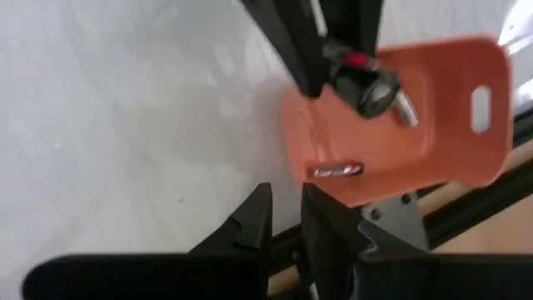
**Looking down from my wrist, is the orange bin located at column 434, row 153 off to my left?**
nope

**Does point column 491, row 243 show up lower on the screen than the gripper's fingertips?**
yep

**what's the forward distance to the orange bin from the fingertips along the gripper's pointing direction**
roughly 12 centimetres

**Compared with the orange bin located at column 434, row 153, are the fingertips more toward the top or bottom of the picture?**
bottom

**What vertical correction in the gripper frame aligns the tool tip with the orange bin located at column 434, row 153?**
down: 3 centimetres

